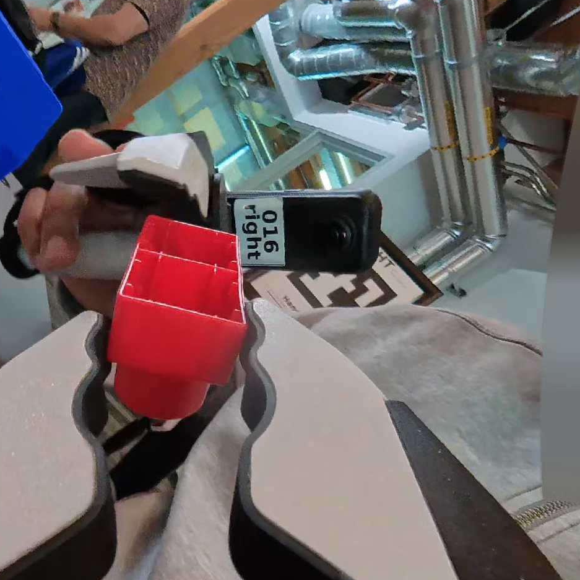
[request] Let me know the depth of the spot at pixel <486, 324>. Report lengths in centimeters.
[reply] 39.9
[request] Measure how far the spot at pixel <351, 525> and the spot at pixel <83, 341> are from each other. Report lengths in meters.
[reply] 0.066
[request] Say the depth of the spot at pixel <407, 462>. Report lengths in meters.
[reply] 0.084
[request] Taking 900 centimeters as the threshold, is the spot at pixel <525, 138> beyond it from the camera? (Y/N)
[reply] N
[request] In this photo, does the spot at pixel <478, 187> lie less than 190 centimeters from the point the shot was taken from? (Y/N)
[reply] N
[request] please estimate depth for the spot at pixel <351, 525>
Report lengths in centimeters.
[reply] 7.1
